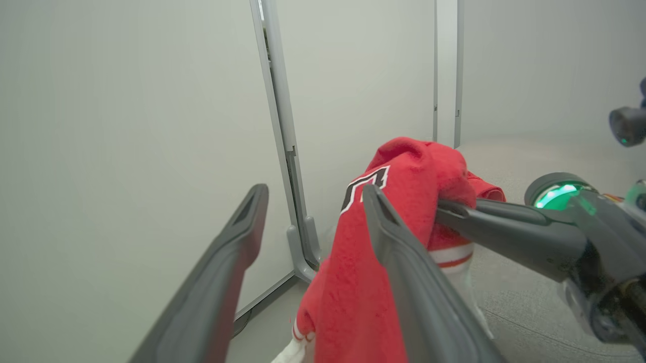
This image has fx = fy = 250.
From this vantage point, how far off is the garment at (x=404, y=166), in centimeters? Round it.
15 centimeters or so.
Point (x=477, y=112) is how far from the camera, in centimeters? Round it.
Around 125 centimeters.
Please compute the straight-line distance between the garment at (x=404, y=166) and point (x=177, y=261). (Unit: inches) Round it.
My estimate is 24 inches.
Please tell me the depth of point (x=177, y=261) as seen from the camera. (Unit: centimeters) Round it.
Roughly 58 centimeters from the viewpoint.
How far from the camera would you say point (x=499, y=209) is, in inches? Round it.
Depth: 5 inches.
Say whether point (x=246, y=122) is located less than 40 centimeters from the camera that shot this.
nope
